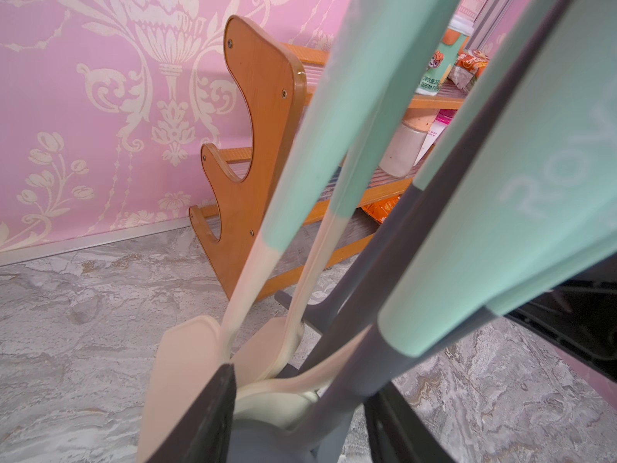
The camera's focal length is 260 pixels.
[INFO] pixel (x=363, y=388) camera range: 7.5 centimetres
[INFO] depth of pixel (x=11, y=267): 31.2 centimetres
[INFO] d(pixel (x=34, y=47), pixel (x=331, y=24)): 34.6 centimetres
